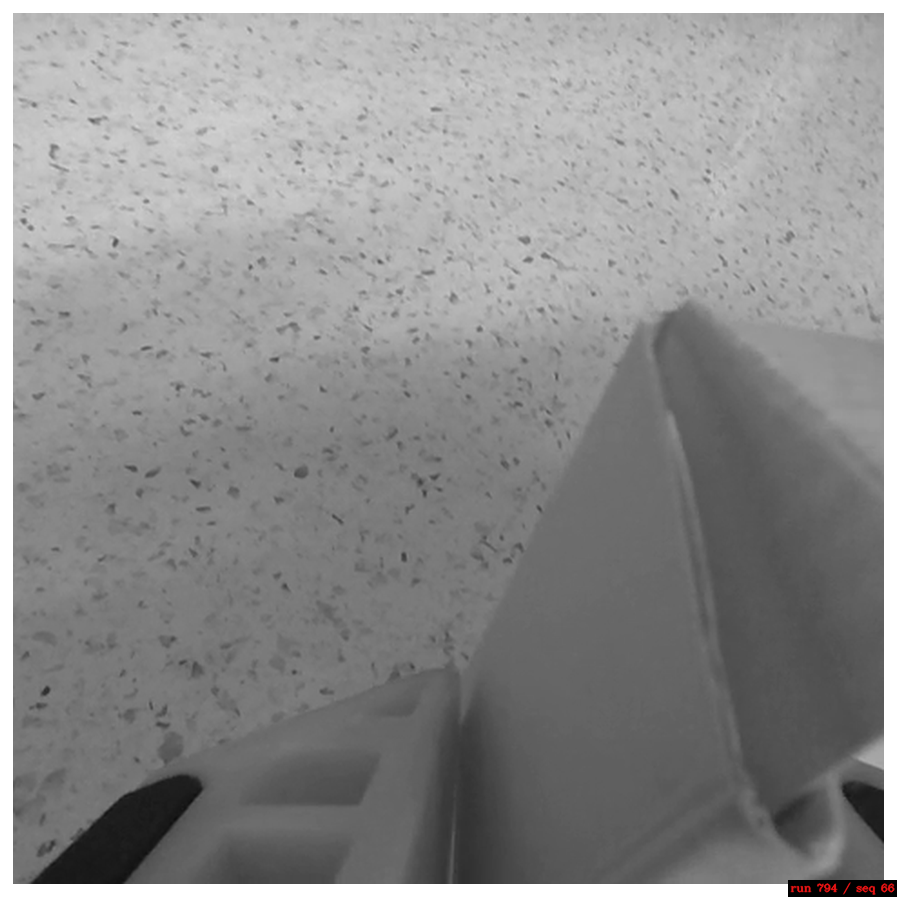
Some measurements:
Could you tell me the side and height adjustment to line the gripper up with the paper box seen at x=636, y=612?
Right: 0.4 inches, then up: 1.1 inches

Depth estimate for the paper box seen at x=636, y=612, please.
~2.6 inches

